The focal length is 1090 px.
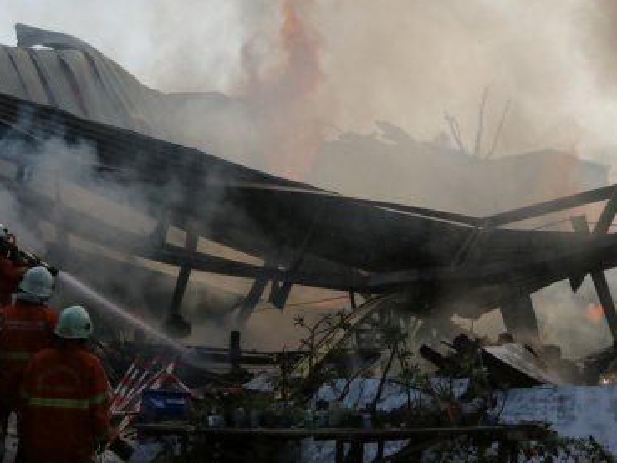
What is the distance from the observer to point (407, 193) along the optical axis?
22.5 metres

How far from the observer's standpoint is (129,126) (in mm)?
18467

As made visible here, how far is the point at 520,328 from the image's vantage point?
43.4 ft

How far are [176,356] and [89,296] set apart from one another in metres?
1.11

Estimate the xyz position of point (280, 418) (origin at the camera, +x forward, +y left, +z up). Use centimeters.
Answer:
(659, 17, -112)

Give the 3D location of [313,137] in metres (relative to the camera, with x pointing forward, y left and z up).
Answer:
(25.29, -0.12, 2.16)

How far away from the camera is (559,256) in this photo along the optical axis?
12022mm

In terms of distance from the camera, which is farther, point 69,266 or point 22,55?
point 22,55

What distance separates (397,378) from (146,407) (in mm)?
1978

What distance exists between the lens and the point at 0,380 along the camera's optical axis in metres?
7.57

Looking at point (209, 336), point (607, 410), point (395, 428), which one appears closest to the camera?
point (395, 428)

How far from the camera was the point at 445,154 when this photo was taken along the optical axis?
2758 cm

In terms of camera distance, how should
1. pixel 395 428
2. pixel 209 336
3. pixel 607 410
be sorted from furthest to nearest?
pixel 209 336, pixel 607 410, pixel 395 428

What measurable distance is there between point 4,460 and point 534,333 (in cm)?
747

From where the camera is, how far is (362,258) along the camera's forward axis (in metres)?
12.6

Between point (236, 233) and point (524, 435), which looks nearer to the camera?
point (524, 435)

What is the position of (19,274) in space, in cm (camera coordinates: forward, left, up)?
(877, 224, -34)

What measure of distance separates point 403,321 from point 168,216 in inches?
116

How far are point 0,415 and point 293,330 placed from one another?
26.3 ft

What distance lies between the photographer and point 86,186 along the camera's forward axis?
11914mm

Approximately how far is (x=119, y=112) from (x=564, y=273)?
9.19 meters

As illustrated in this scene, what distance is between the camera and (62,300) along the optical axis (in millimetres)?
11354

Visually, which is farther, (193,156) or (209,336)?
(209,336)
